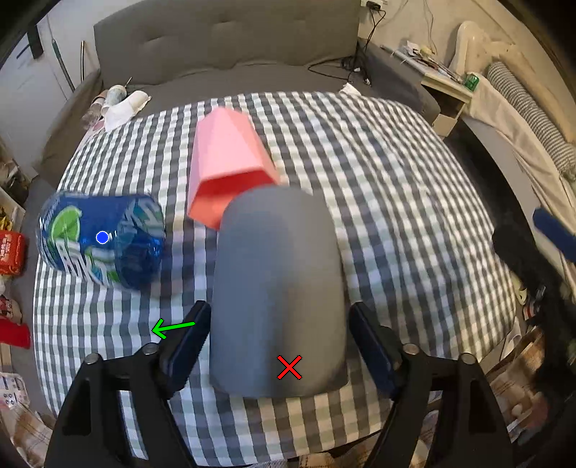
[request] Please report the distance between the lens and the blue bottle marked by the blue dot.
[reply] Around 9.7 cm.
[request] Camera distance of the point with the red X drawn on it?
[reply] Around 7.7 cm.
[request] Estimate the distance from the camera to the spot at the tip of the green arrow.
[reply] Roughly 13.6 cm from the viewpoint.
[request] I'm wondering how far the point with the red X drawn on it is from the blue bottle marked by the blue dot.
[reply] Roughly 11.9 cm in a straight line.
